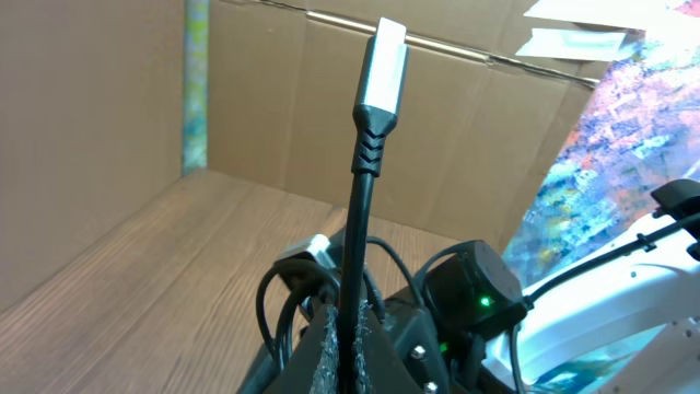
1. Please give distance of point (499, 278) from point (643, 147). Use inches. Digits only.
28.6
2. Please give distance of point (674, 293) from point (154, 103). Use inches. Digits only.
31.9
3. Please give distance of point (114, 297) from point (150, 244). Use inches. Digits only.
5.2
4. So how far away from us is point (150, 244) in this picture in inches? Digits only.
26.5
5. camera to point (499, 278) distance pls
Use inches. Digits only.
11.2
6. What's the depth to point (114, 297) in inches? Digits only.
22.1
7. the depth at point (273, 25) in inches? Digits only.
29.4
